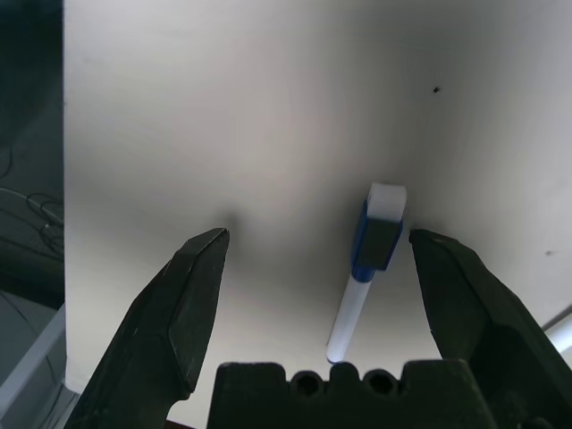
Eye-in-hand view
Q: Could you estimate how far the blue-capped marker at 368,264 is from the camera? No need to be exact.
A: approximately 12 cm
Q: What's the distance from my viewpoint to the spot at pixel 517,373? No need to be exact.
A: approximately 7 cm
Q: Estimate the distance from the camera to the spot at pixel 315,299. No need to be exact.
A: approximately 15 cm
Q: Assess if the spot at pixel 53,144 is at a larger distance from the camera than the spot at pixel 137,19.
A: yes
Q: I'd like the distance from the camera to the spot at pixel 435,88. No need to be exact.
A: approximately 9 cm
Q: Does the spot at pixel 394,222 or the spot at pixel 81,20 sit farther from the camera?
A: the spot at pixel 394,222
